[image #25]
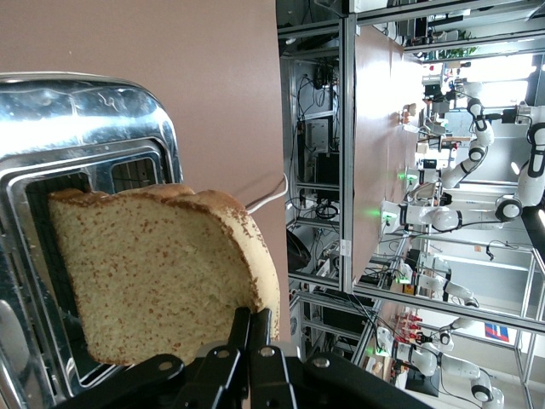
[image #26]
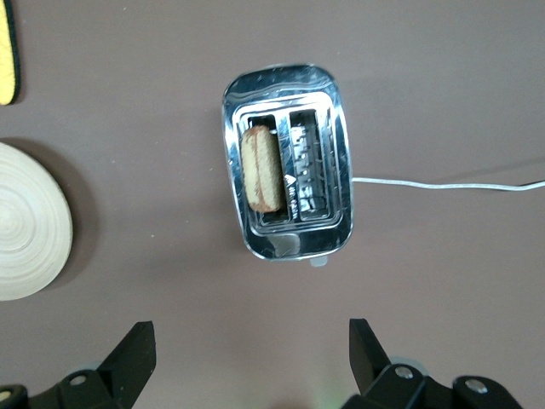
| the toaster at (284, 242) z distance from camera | 437 mm. |
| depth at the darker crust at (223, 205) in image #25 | 154 mm. |
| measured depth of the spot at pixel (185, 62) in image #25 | 505 mm. |
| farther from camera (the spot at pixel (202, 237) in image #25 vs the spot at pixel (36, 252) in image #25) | The spot at pixel (36, 252) in image #25. |
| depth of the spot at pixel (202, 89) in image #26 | 580 mm. |
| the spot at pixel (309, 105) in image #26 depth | 403 mm. |
